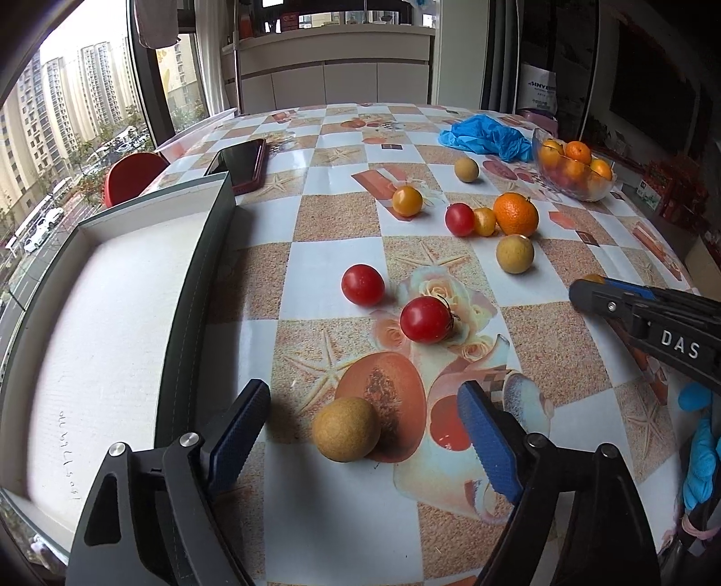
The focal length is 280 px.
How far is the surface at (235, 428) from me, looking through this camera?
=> It's 0.077 m away.
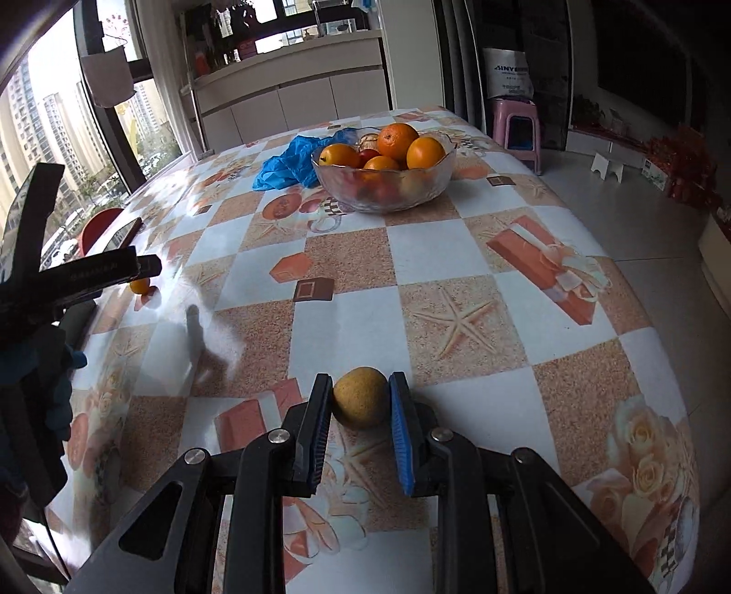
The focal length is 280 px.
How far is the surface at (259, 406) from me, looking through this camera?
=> It's 0.133 m away.
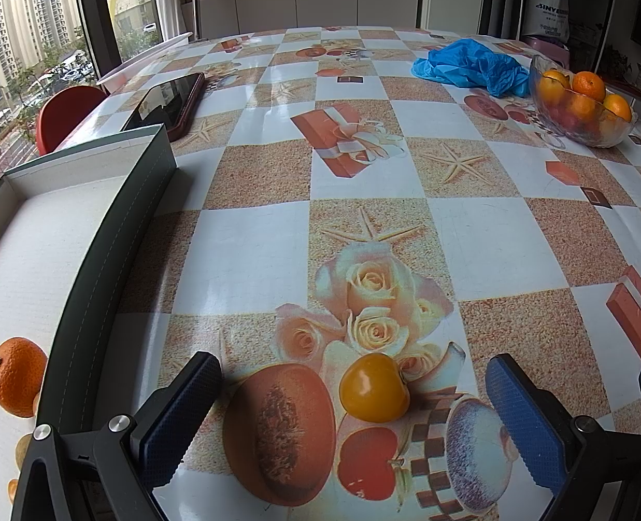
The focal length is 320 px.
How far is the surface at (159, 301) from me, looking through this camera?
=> It's 0.138 m away.
